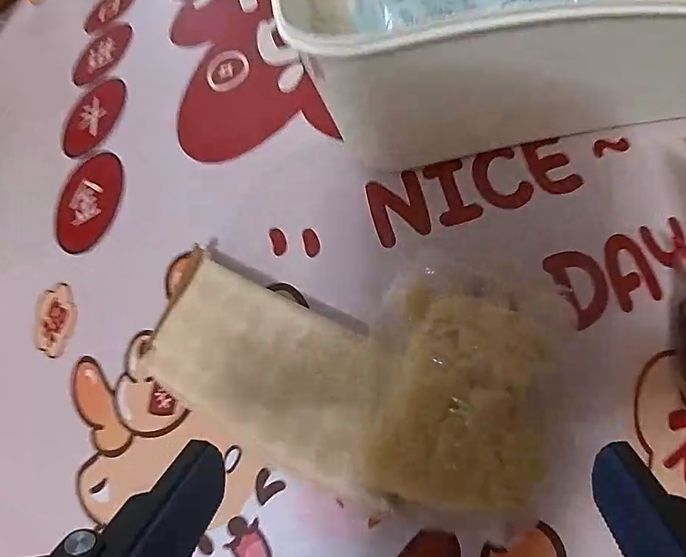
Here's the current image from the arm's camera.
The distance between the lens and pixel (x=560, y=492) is 14.4 cm.
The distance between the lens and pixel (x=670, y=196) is 16.7 cm.
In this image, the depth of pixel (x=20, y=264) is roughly 23.5 cm.
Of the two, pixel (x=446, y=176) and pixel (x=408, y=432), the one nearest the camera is pixel (x=408, y=432).
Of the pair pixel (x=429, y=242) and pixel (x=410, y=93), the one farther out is pixel (x=429, y=242).
